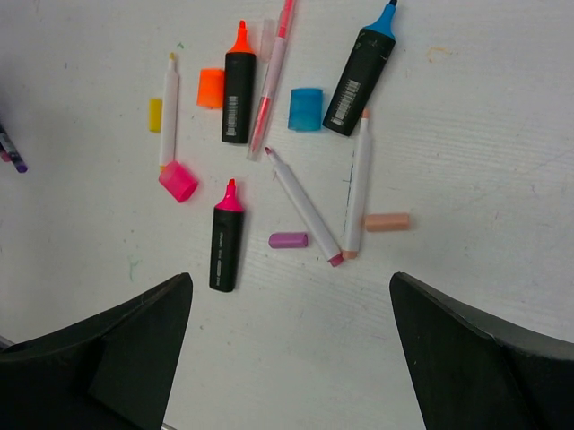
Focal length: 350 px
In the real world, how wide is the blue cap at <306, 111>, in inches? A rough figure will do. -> Around 1 inch.
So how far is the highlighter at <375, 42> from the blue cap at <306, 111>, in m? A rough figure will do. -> Around 0.07 metres.
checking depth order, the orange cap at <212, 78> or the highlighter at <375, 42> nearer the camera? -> The highlighter.
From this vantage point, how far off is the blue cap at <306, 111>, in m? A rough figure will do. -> Around 0.27 metres.
